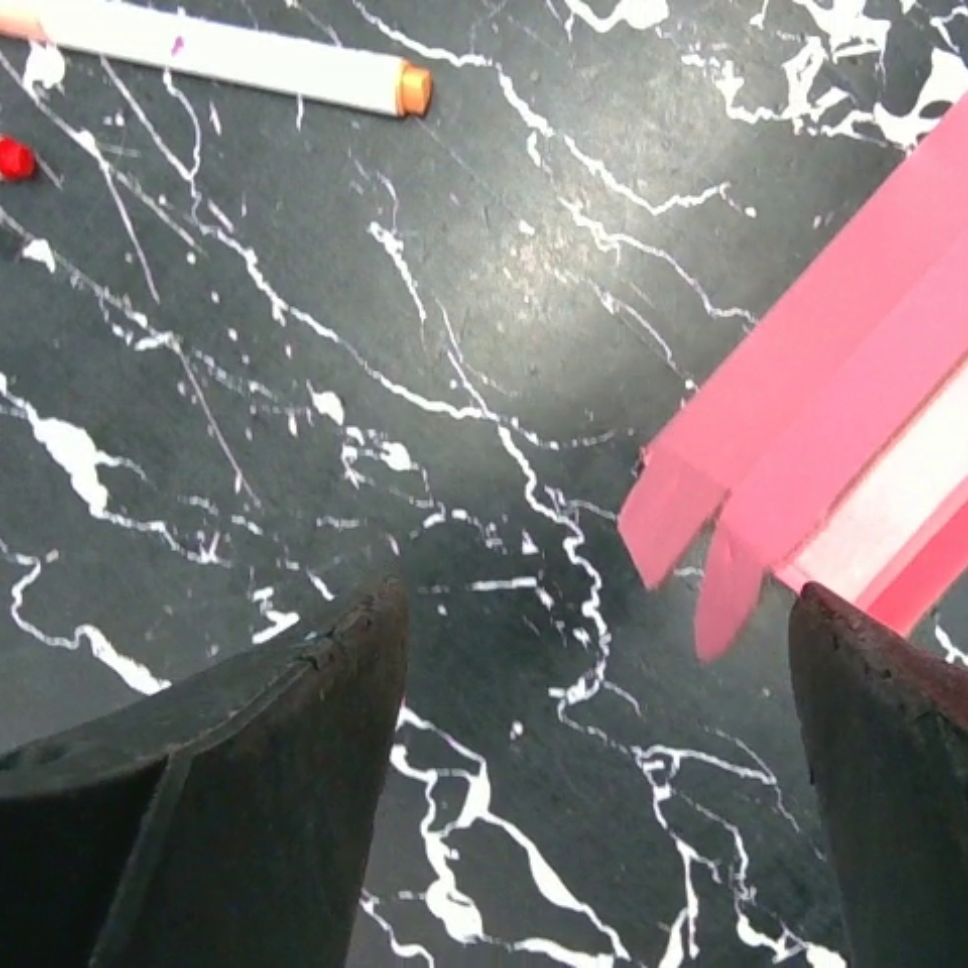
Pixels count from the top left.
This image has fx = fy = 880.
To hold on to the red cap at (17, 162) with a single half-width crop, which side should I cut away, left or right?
right

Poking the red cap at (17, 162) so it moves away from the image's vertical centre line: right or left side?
right

